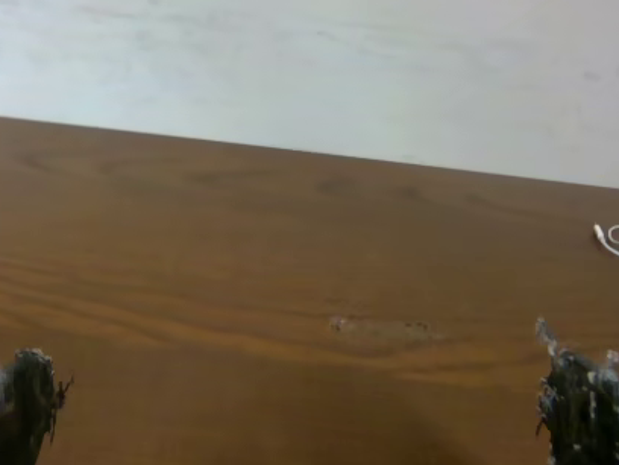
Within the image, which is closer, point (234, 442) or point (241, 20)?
point (234, 442)

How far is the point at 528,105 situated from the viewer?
578mm

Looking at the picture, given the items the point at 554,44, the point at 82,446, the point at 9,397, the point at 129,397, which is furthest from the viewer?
the point at 554,44

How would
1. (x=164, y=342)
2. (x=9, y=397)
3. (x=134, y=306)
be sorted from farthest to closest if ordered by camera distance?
(x=134, y=306) → (x=164, y=342) → (x=9, y=397)

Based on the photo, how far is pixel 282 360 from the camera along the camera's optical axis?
0.327 meters

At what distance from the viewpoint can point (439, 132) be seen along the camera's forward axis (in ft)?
1.970

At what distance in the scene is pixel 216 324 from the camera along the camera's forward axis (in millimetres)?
347

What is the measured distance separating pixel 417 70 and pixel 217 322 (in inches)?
14.93

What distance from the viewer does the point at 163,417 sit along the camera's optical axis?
28.0cm

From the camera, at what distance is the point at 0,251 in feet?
1.278

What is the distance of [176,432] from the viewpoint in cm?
27.3

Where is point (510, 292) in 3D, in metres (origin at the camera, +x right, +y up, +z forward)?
(0.167, -0.050, 0.418)

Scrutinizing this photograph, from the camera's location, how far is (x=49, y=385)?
0.300 ft

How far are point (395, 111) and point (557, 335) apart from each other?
1.040 feet

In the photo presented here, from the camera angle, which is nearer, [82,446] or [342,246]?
[82,446]

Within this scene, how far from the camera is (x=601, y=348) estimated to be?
37.1 cm

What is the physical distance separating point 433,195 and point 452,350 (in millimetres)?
243

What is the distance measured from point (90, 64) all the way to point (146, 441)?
0.478 m

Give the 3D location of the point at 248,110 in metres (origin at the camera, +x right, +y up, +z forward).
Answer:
(-0.075, 0.149, 0.598)

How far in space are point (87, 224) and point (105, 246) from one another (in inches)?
1.67

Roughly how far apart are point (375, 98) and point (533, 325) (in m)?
0.317

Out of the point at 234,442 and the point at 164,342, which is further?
the point at 164,342

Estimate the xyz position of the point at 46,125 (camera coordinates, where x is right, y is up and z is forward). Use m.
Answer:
(-0.337, 0.137, 0.613)
